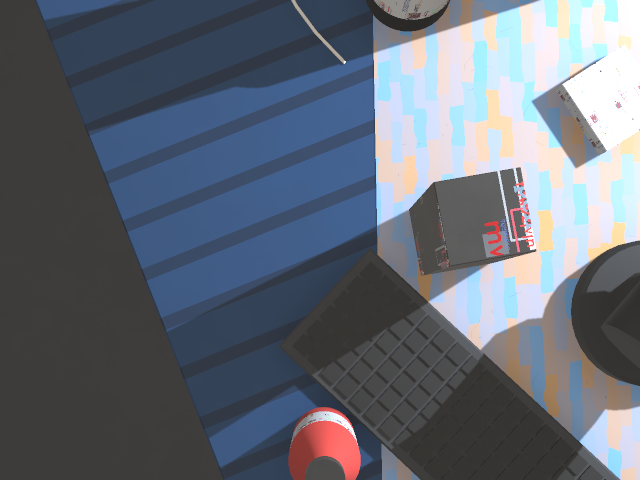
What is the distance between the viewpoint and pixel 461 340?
93.4cm

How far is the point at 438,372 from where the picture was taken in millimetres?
929

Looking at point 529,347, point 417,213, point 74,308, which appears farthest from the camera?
point 74,308

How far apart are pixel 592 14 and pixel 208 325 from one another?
49.1 centimetres

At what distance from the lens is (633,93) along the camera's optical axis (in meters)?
0.938

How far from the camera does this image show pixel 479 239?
0.744 meters

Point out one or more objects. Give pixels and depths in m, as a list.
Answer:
- bottle [324,447]: 0.766 m

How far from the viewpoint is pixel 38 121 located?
1586mm

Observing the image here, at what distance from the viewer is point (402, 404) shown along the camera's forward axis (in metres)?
0.927

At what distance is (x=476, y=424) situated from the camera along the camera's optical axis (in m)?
0.925

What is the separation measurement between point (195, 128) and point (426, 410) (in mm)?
356

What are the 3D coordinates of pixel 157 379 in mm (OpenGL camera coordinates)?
(-261, -224, -1557)

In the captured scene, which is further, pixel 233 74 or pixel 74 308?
pixel 74 308

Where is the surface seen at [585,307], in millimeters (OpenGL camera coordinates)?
(250, -64, -914)

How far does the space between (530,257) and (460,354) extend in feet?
0.392

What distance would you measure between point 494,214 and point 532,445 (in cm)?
28.8

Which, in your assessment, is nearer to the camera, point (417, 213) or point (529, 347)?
point (417, 213)

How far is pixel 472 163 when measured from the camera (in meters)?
0.959
